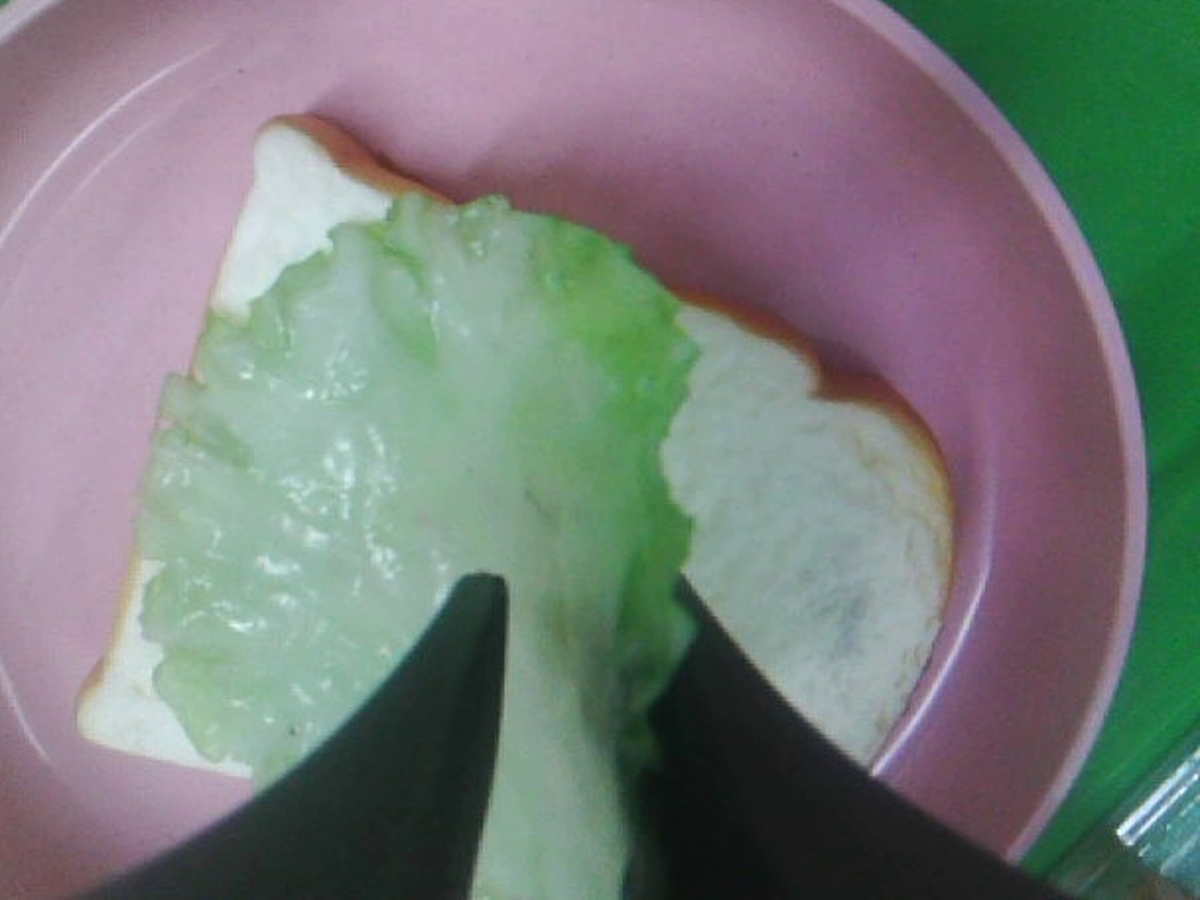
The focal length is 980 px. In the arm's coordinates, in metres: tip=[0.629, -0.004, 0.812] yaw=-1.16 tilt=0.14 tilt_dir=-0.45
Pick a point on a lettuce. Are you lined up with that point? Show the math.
Lettuce: pixel (414, 450)
Where the gripper would land: (531, 483)
Offset right in the picture ≈ -0.019 m
Offset up in the picture ≈ 0.022 m
Picture right, in the arm's axes = (cos(yaw), sin(yaw)) = (cos(-1.16), sin(-1.16)) = (0.399, -0.917)
Picture up, in the arm's axes = (-sin(yaw), cos(yaw)) = (0.917, 0.399)
Move = offset right × picture right + offset up × picture up = -0.019 × (0.399, -0.917) + 0.022 × (0.917, 0.399) = (0.013, 0.026) m
Goal = tip + move = (0.629, -0.004) + (0.013, 0.026) = (0.642, 0.022) m
Distance to move = √(0.013² + 0.026²) = 0.029 m
Lined up (within 0.02 m)? 0.029 ≥ 0.02, so no
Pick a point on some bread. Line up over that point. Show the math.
Bread: pixel (806, 526)
Where the gripper would land: (531, 483)
Offset right in the picture ≈ 0.041 m
Offset up in the picture ≈ 0.001 m
Picture right, in the arm's axes = (cos(yaw), sin(yaw)) = (cos(-1.16), sin(-1.16)) = (0.399, -0.917)
Picture up, in the arm's axes = (-sin(yaw), cos(yaw)) = (0.917, 0.399)
Move = offset right × picture right + offset up × picture up = 0.041 × (0.399, -0.917) + 0.001 × (0.917, 0.399) = (0.017, -0.037) m
Goal = tip + move = (0.629, -0.004) + (0.017, -0.037) = (0.646, -0.041) m
Distance to move = √(0.017² + (-0.037)²) = 0.041 m
Lined up to begin with (within 0.02 m)? 0.041 ≥ 0.02, so no
